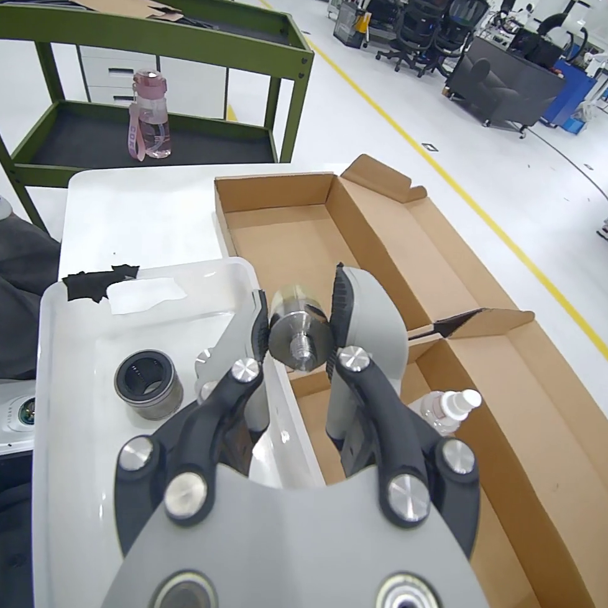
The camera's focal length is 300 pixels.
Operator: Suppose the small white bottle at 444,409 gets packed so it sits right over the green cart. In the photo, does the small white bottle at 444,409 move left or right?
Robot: left
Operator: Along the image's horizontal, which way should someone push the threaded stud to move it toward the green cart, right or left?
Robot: left
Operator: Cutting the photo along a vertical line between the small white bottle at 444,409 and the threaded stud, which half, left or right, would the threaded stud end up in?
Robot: left
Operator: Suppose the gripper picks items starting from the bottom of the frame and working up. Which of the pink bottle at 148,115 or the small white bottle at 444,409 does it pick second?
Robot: the pink bottle
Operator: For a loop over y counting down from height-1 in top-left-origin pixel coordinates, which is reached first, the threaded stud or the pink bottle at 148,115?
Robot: the threaded stud
